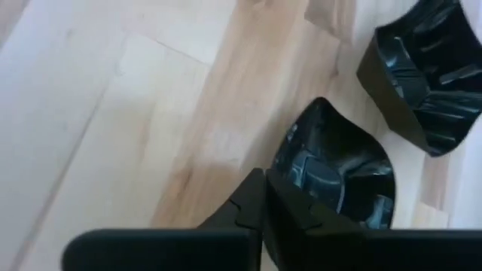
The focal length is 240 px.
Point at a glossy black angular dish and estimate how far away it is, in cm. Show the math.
Pixel: (420, 68)
Opposite edges: (396, 21), (468, 131)
Size in pixels = √((468 − 396)² + (131 − 21)²) = 131 px
Actual size ≈ 7.6 cm
Depth = focal length × actual size ÷ size in pixels = 240 × 7.6 ÷ 131 = 13.9 cm
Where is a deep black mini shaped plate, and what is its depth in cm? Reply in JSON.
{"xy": [332, 160], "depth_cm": 12.8}
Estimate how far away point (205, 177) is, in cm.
13.3
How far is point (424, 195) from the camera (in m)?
0.183
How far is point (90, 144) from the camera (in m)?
0.117
